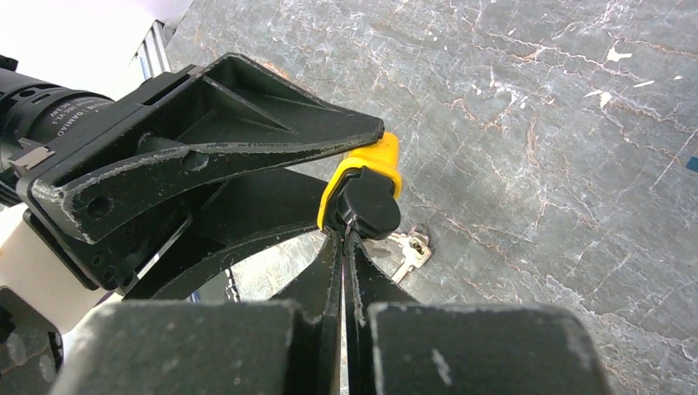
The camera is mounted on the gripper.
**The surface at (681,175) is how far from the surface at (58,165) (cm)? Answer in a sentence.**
The direct distance between the surface at (58,165) and the surface at (681,175) works out to 26.0 centimetres.

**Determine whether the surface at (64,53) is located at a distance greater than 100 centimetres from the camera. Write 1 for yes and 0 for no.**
0

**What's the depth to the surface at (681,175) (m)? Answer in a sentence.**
From the viewpoint of this photo, the surface at (681,175) is 0.173 metres away.

